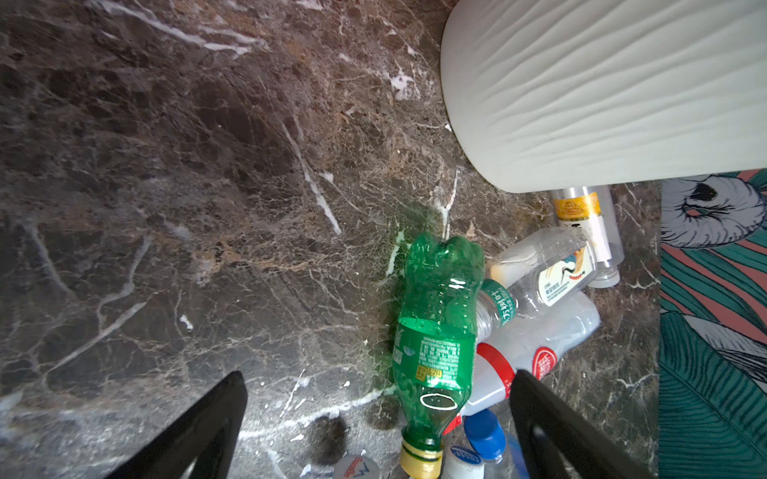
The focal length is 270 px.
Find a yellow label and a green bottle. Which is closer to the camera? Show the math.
Yellow label: at (573, 208), depth ≈ 33.5 cm
Green bottle: at (435, 338), depth ≈ 18.3 cm
Depths: 18.3 < 33.5
Closer to the camera: green bottle
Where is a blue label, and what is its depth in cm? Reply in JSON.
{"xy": [461, 453], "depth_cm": 22.1}
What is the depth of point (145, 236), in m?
0.150
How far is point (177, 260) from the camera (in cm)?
15.7
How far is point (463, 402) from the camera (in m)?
0.188
